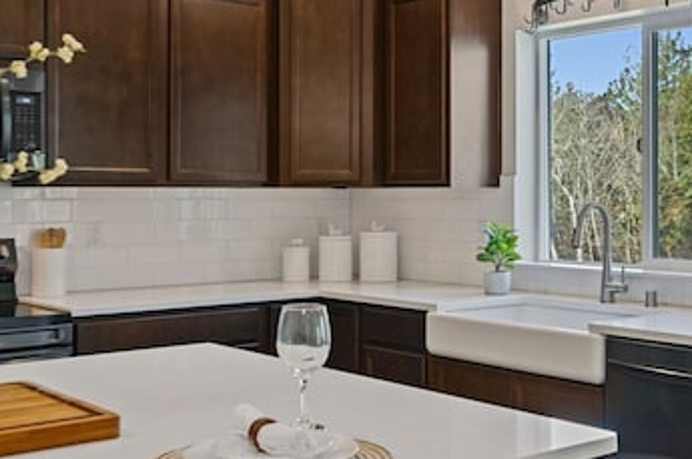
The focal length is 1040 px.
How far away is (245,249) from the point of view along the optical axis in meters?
5.27

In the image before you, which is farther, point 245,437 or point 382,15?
point 382,15

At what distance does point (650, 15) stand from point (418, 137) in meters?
1.18

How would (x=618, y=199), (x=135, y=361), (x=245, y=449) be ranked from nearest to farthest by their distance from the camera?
(x=245, y=449)
(x=135, y=361)
(x=618, y=199)

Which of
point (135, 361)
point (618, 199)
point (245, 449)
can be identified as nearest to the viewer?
point (245, 449)

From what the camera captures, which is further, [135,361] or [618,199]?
[618,199]

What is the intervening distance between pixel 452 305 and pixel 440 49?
1.18 metres

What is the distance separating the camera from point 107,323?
13.6 feet

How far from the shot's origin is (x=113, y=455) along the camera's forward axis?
5.66 feet

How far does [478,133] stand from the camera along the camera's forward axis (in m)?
4.60

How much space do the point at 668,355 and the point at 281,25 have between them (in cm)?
253

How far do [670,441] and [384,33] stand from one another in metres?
2.48

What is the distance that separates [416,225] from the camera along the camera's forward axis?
5.14m

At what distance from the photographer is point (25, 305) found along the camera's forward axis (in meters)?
4.23

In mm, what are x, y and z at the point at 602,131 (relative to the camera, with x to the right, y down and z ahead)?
(1091, -417, 4342)

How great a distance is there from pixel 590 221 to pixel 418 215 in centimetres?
101

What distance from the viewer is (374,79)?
4858mm

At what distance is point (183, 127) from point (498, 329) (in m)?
1.79

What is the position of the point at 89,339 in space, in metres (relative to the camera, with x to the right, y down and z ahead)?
(-0.97, 0.42, 4.10)

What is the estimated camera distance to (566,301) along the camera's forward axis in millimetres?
4158

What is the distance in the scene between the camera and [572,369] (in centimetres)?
341

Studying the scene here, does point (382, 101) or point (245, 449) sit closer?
point (245, 449)

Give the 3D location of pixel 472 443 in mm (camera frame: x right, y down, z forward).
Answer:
(211, 357, 1739)
